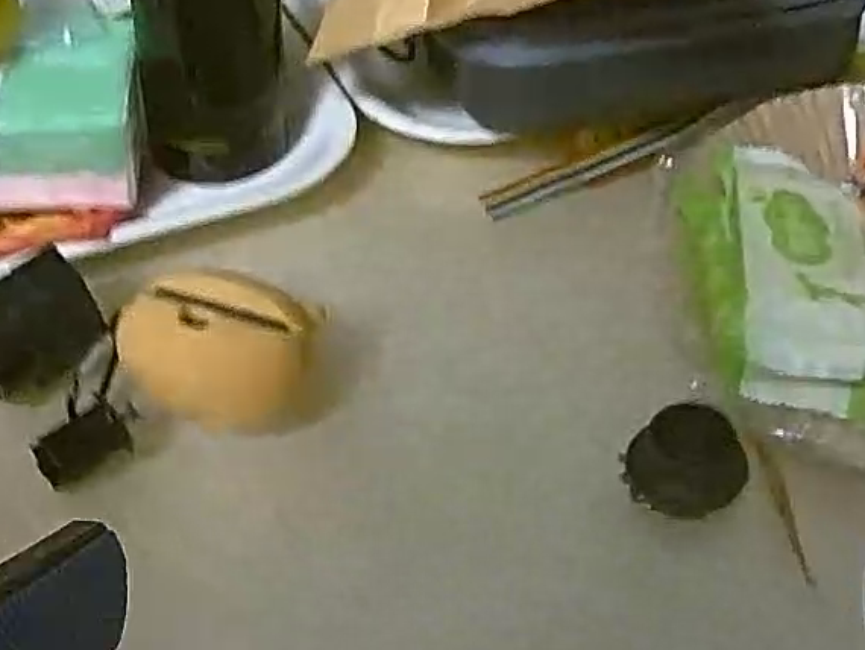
One statement says the black knob-shaped cap seen at x=683, y=459 is right of the image centre; another says it is left. Which should be rejected, the first or the second? Answer: The second.
If the gripper is at the image centre, which way, right or left, must it move in the image to get away from the white tray seen at x=240, y=179? Answer: Right.
